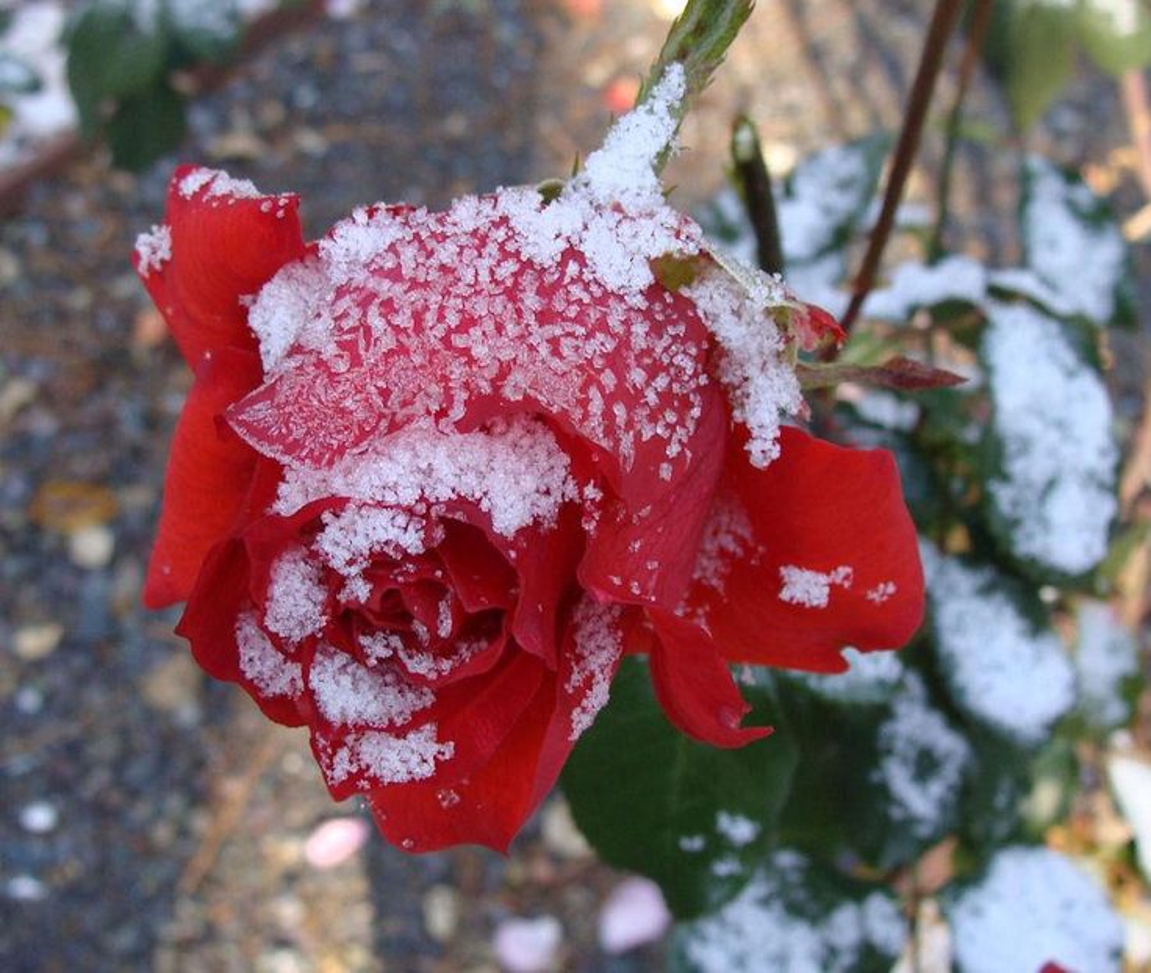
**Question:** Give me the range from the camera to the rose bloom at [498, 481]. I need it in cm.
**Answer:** Maybe 20.5 cm.

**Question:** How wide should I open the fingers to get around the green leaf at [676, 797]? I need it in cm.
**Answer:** 3.5 cm or so.

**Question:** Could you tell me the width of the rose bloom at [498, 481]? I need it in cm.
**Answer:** My estimate is 9.0 cm.

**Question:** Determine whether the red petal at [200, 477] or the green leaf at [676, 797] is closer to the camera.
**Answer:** It looks like the red petal is nearer.

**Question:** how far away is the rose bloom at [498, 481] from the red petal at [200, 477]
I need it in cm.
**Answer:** That's roughly 4.3 cm.

